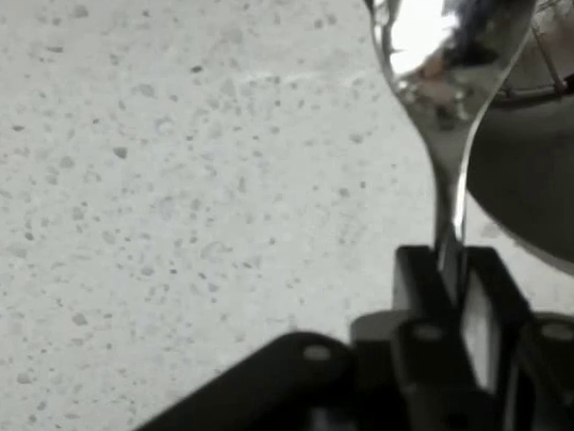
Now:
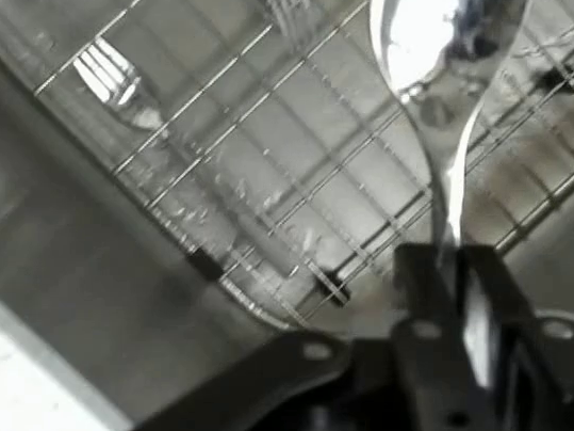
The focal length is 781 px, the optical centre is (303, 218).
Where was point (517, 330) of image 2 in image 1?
on the gripper
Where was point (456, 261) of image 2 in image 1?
on the gripper
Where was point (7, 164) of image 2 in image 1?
out of view
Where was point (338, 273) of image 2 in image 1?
hidden
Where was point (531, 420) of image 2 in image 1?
on the gripper
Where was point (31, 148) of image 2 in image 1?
out of view
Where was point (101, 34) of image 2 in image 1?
out of view
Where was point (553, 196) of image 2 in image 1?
out of view
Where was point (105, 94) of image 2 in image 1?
out of view
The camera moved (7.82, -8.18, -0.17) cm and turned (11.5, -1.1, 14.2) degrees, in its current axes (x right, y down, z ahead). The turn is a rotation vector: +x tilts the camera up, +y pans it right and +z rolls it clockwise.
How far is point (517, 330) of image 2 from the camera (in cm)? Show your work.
Same point in image 1: it moves with the camera, so can't triangulate
Estimated depth ≈ 13.2 cm
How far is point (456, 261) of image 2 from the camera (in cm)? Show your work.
Same point in image 1: it moves with the camera, so can't triangulate
Estimated depth ≈ 16.7 cm
